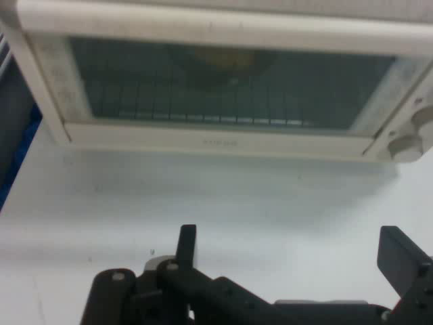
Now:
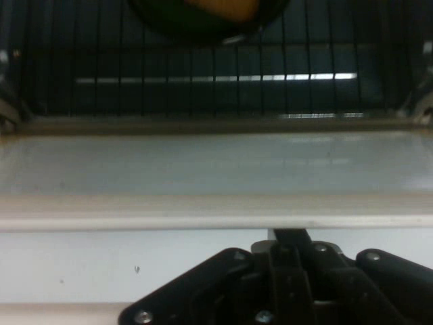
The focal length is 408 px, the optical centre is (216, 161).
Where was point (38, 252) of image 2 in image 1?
[74, 233]
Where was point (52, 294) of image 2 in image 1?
[82, 265]
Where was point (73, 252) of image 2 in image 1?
[102, 234]
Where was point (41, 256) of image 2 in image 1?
[76, 236]
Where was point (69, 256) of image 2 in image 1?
[99, 237]
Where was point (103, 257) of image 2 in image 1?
[126, 239]
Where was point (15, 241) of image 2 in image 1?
[56, 224]
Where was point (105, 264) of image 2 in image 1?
[128, 244]
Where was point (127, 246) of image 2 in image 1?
[146, 232]
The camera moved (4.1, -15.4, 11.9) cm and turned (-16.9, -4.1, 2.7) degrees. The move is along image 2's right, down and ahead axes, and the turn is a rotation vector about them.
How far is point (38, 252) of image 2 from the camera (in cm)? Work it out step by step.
In image 1: (74, 233)
Lens distortion: small
With the camera's turn undone = (74, 233) rotated by (16.9, 4.1, -2.7) degrees = (108, 117)
Disparity in y = 117 - 252 = -135 px
Pixels from centre = 117 - 161 = -44 px
Depth = (focal length * move down - pixels from centre * move ahead) / disparity = (408 * (-15.4) - (-44) * 11.9) / (-135) = (-6283.2 - (-523.6)) / (-135) = -5759.6 / (-135) = 42.7 cm
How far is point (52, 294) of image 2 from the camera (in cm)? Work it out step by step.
In image 1: (82, 265)
Lens distortion: small
With the camera's turn undone = (82, 265) rotated by (16.9, 4.1, -2.7) degrees = (119, 147)
Disparity in y = 147 - 294 = -147 px
Pixels from centre = 147 - 161 = -14 px
Depth = (focal length * move down - pixels from centre * move ahead) / disparity = (408 * (-15.4) - (-14) * 11.9) / (-147) = (-6283.2 - (-166.6)) / (-147) = -6116.6 / (-147) = 41.6 cm
